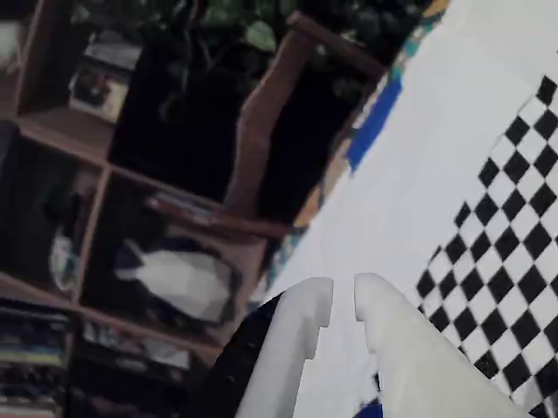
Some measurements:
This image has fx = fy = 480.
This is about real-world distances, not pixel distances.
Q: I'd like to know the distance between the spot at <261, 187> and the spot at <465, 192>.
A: ~459 millimeters
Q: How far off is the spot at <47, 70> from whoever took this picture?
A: ~1133 millimeters
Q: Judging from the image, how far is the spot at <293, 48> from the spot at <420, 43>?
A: ~298 millimeters
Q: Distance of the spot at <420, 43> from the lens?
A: ~477 millimeters
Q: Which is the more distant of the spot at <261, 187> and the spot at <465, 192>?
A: the spot at <261, 187>
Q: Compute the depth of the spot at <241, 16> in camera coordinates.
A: ~819 millimeters
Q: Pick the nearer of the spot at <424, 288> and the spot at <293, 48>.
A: the spot at <424, 288>
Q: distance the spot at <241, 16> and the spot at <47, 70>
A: ~717 millimeters
